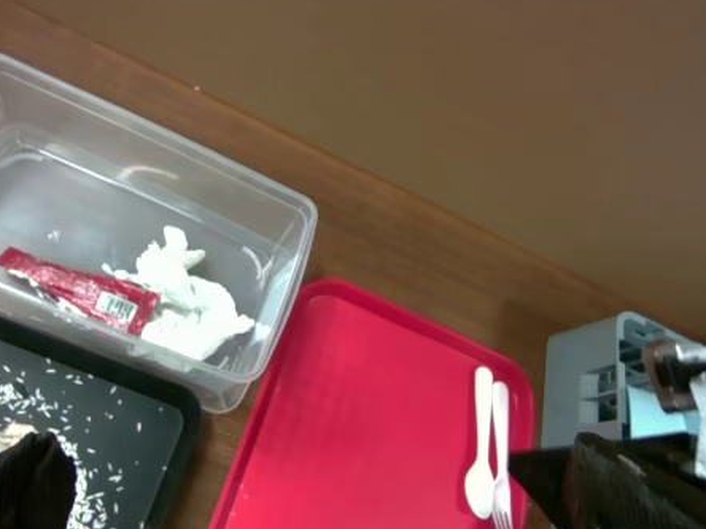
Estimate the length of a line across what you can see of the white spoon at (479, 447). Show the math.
Physical size: about 15.4 cm
Edge pixels: (479, 367), (479, 517)
Apparent size = 517 - 367 = 150 px
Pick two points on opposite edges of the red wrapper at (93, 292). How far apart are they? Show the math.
Physical size: about 13.6 cm
Edge pixels: (1, 254), (149, 316)
Apparent size = sqrt((149 - 1)^2 + (316 - 254)^2) = 160 px
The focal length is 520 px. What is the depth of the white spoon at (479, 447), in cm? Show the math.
Depth = focal length * physical size / apparent size = 520 * 15.4 / 150 = 53.4 cm
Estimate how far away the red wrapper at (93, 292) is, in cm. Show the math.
Depth = focal length * physical size / apparent size = 520 * 13.6 / 160 = 44.2 cm
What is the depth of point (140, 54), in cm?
59.6
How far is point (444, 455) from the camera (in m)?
0.529
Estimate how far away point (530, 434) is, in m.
0.565
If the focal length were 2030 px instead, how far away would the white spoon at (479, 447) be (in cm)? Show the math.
Depth = focal length * physical size / apparent size = 2030 * 15.4 / 150 = 208.4 cm
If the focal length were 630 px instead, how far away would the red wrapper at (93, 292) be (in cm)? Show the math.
Depth = focal length * physical size / apparent size = 630 * 13.6 / 160 = 53.5 cm
